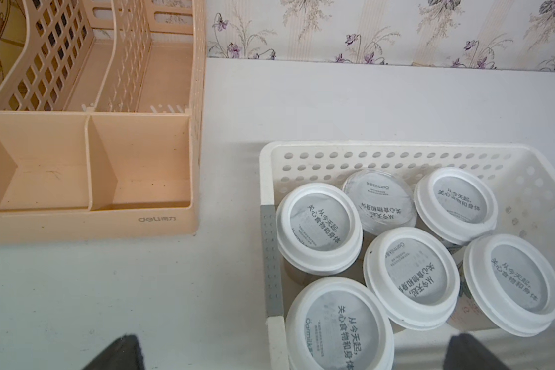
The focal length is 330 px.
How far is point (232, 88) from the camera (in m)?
0.474
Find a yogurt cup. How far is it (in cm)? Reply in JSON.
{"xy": [339, 336], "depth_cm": 21.9}
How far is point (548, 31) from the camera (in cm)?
62.0
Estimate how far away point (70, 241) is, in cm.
30.4
